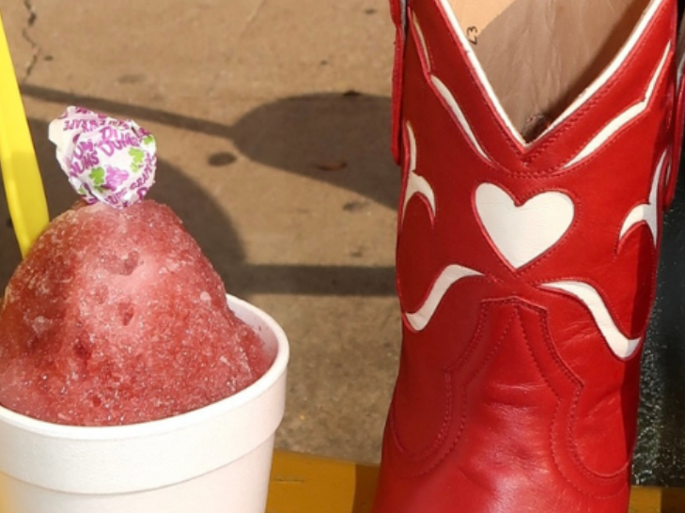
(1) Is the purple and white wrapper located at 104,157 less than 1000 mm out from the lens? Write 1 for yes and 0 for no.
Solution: 1
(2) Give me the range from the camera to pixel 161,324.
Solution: 24.4 in.
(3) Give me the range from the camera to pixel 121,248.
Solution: 24.4 in.
